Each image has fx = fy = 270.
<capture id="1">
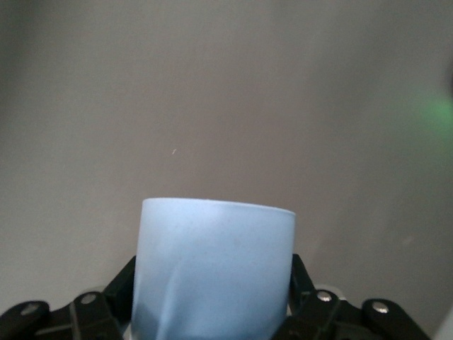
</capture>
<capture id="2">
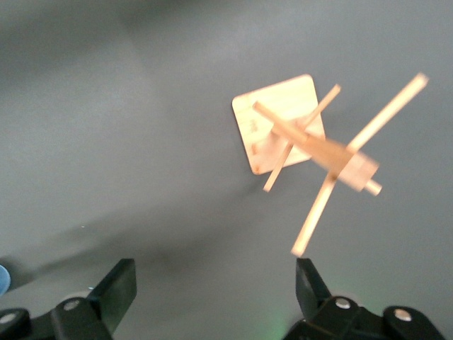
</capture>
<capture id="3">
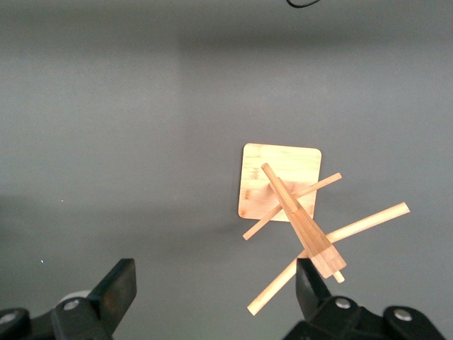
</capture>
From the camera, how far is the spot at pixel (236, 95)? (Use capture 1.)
About 50.6 cm

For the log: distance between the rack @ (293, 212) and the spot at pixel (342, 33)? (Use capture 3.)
About 39.8 cm

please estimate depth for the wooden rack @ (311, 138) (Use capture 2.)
About 31.8 cm

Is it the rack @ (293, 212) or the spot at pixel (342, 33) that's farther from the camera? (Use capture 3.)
The spot at pixel (342, 33)

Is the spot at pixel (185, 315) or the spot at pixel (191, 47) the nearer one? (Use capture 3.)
The spot at pixel (191, 47)

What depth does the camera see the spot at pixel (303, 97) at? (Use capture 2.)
About 53.5 cm

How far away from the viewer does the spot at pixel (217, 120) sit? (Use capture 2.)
About 54.9 cm

